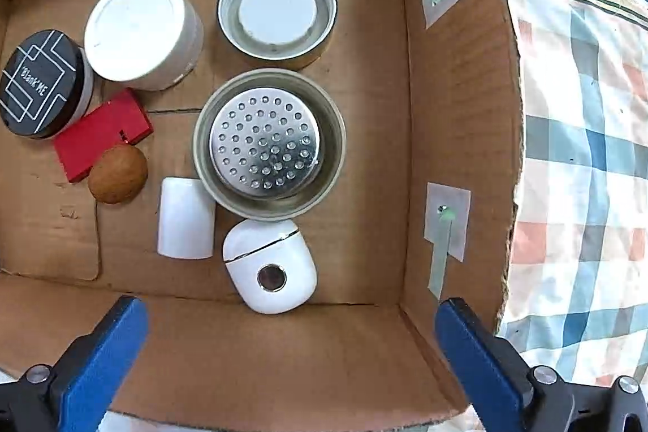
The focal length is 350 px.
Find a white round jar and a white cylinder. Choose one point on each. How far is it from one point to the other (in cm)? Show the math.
White round jar: pixel (142, 30), depth ≈ 16.4 cm
White cylinder: pixel (186, 218), depth ≈ 18.7 cm
Offset in the image plane ≈ 10.6 cm
Depth offset = 18.7 - 16.4 = 2.3 cm
Distance = sqrt(offset in the image plane^2 + depth offset^2) = sqrt(10.6^2 + 2.3^2) = 10.8 cm
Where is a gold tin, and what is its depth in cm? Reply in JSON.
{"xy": [277, 12], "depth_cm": 17.0}
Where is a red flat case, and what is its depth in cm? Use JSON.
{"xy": [102, 142], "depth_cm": 19.7}
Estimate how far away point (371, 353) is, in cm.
15.1
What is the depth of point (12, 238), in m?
0.21
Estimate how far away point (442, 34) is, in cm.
14.4
